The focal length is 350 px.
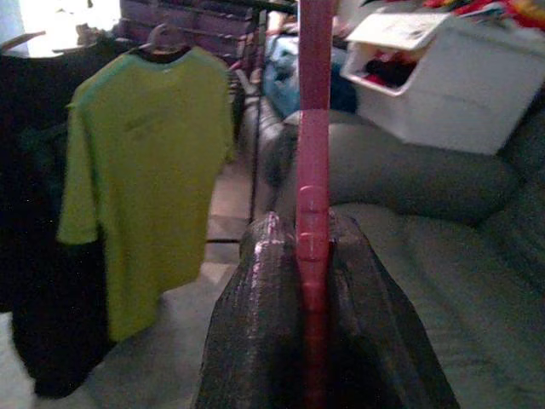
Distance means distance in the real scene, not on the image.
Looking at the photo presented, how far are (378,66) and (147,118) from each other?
671 mm

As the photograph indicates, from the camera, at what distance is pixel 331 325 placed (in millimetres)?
62

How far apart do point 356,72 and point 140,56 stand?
677mm

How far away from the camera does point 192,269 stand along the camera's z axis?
928 millimetres

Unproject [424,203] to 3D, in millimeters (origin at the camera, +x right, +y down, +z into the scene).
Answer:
(400, 11, 878)

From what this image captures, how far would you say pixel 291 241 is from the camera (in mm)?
74

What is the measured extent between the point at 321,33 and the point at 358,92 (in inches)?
38.56

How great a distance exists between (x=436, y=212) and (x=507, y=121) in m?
0.323

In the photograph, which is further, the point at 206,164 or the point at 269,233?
the point at 206,164

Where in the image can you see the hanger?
[313, 161]

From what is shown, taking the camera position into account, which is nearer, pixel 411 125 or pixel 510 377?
pixel 510 377

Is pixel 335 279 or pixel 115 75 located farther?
pixel 115 75

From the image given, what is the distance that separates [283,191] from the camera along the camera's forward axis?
1.038 m

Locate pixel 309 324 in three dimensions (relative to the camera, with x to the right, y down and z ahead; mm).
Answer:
(8, 25, 67)

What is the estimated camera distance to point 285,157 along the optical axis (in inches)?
40.23

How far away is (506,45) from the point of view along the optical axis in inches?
31.43

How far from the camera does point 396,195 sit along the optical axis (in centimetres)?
85.1

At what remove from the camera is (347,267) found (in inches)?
2.61
